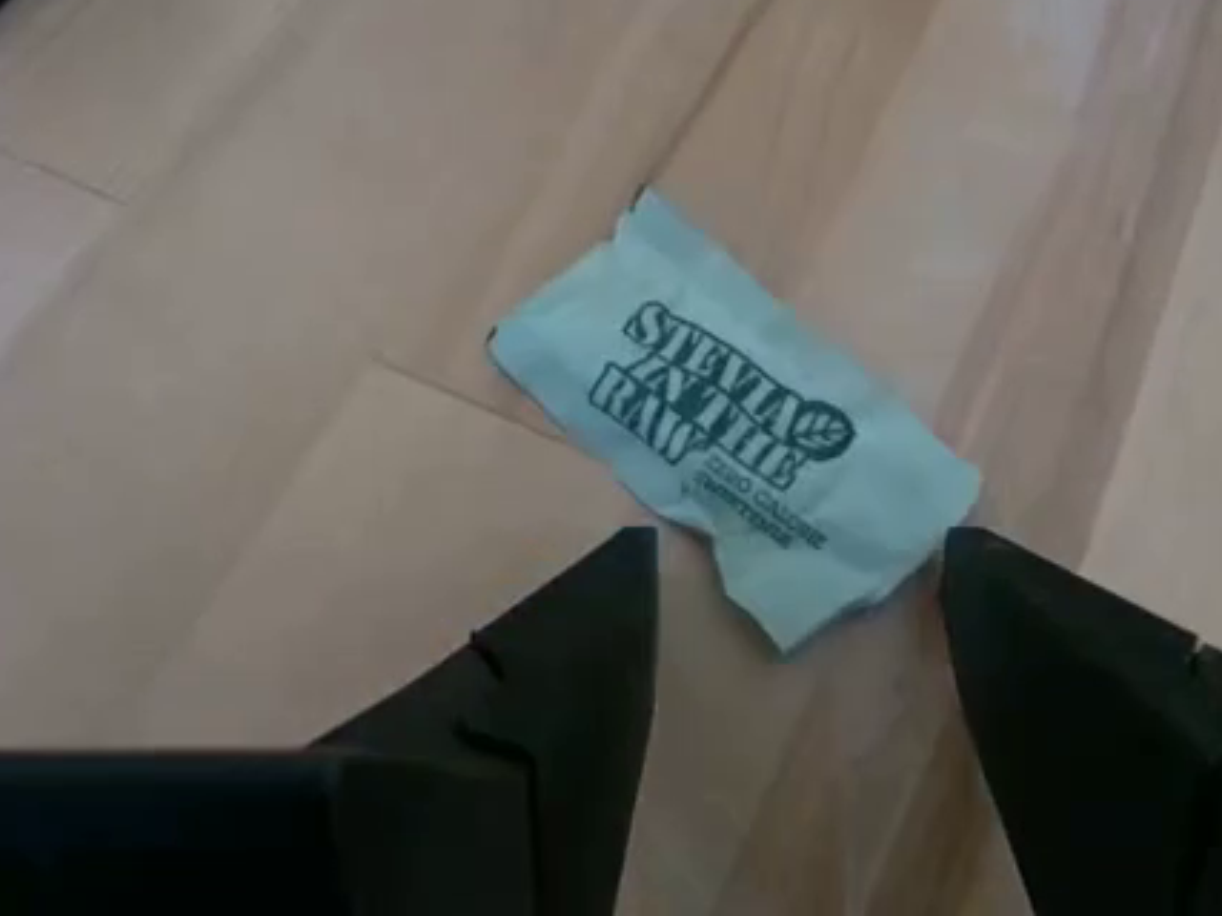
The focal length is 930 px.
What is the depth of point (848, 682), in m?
0.104
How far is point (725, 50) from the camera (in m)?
0.139
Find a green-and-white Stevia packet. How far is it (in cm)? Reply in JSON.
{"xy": [734, 459], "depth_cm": 11.4}
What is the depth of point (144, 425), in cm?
11.7
